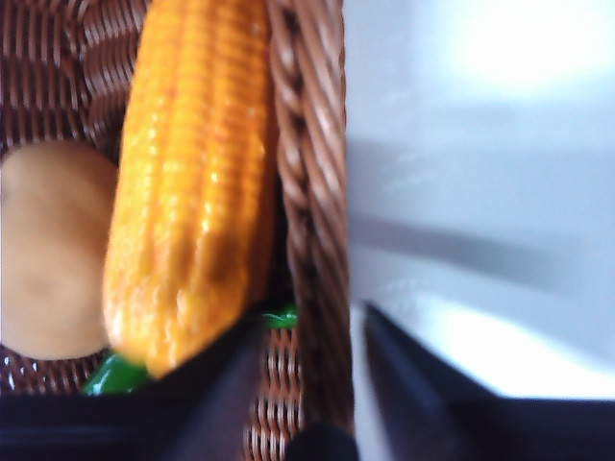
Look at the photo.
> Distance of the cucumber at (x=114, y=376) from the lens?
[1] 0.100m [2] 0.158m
[2]
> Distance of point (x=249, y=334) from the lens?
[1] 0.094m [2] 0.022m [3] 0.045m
[1]
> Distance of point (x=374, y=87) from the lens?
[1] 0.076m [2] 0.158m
[2]
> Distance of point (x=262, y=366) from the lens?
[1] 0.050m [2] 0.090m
[2]
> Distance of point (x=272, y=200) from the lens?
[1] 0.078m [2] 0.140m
[2]
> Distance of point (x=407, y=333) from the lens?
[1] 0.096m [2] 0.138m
[1]
